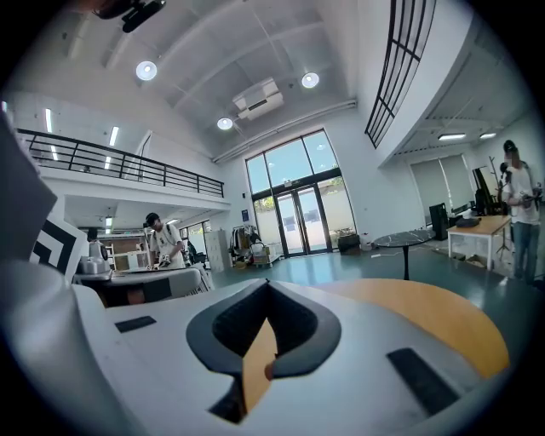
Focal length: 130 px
Looking through the camera, the point at (347, 111) is about 10.3 ft away.
Out of the point at (333, 146) and the point at (216, 213), the one further from the camera is the point at (216, 213).
The distance from the camera to the point at (386, 255) is 7.4 ft.
Looking through the camera, the point at (210, 244) is about 15.9 ft away.
